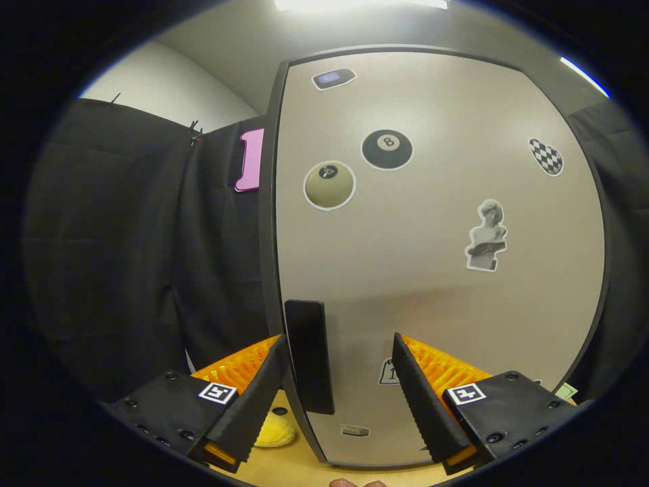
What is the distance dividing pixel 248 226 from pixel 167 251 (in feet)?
1.879

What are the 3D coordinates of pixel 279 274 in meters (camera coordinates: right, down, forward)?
(-0.040, 0.031, 0.187)

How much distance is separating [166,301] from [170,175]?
789 mm

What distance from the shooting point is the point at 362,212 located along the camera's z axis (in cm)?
17.0

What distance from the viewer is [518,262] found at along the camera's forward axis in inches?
5.04

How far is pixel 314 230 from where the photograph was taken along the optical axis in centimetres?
18.1

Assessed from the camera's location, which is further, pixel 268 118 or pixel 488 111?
pixel 268 118

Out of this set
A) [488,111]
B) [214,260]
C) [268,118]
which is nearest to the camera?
[488,111]

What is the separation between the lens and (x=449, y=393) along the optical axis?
0.055 metres

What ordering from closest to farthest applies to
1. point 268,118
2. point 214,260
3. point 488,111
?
point 488,111
point 268,118
point 214,260

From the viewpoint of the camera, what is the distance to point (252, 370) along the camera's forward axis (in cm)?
9.2

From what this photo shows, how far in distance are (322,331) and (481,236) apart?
157 mm

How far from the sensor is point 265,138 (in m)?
0.194

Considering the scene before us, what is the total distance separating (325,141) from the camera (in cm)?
18.0

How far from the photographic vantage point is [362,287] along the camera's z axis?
16.9cm

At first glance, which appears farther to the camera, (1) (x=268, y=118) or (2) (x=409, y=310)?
(1) (x=268, y=118)

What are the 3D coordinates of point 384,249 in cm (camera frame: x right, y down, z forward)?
(4.7, 0.6, 16.4)

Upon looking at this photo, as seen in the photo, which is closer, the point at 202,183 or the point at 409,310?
the point at 409,310

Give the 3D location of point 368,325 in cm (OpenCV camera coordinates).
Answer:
(3.6, 7.8, 16.7)

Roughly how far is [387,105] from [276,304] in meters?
0.236

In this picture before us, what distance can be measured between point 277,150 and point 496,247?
0.223m

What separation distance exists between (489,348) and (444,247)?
0.122 meters

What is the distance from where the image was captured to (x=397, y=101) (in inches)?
6.27
